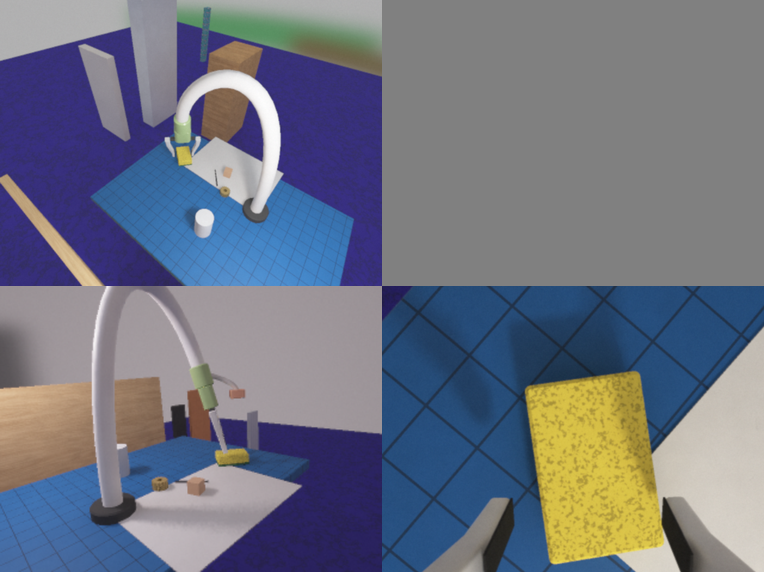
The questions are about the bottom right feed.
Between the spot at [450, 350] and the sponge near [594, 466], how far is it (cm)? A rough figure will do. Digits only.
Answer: 11
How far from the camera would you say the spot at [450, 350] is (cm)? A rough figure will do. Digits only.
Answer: 19
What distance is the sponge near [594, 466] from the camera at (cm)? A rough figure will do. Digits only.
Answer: 15
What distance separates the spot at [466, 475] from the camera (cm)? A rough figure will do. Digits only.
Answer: 19
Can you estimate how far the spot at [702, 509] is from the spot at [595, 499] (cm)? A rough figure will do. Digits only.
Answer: 7
